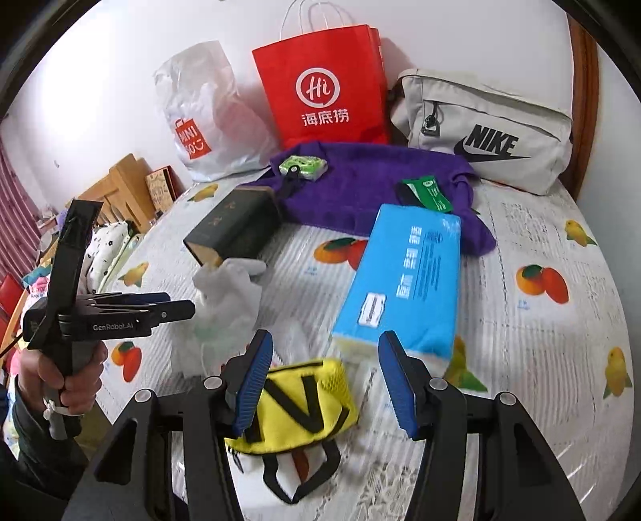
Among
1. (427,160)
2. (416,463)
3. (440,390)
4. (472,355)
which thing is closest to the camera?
(440,390)

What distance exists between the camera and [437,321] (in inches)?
6.22

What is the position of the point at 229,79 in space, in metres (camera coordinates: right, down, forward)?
(-0.197, -0.393, 0.359)

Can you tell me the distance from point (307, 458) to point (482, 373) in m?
0.165

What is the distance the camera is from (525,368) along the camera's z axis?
0.524 ft

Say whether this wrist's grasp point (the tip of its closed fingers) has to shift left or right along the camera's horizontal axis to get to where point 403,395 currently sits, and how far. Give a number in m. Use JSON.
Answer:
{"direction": "right", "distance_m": 0.027}

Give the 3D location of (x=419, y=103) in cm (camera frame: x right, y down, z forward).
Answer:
(16.3, -29.7, 33.6)

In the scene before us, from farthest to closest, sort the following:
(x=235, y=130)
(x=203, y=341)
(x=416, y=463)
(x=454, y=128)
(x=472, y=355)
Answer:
(x=235, y=130), (x=454, y=128), (x=203, y=341), (x=472, y=355), (x=416, y=463)

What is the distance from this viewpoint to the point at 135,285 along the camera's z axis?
1.121 ft

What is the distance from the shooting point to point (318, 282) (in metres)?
0.276

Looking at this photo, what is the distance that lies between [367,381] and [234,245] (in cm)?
20.8

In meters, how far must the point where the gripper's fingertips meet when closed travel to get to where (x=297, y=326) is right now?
0.118

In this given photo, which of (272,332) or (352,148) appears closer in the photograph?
(272,332)

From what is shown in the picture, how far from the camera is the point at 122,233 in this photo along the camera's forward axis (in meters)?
0.947

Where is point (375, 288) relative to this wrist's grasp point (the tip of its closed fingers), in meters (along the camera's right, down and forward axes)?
(0.036, -0.024, 0.055)

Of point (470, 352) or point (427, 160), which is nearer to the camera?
point (470, 352)

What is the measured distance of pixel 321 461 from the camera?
0.154 metres

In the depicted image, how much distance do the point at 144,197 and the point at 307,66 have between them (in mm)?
858

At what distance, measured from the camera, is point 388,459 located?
146mm

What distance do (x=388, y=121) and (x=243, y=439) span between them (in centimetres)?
52.5

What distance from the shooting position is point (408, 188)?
345 millimetres

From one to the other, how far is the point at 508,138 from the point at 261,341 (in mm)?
446

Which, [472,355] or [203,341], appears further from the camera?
[203,341]

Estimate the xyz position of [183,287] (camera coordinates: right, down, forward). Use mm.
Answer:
(-206, 21, 315)

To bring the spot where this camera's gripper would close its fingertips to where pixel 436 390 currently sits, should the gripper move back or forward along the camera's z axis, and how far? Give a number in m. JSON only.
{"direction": "back", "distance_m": 0.058}

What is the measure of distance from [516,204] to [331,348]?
0.360m

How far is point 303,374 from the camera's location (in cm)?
18.6
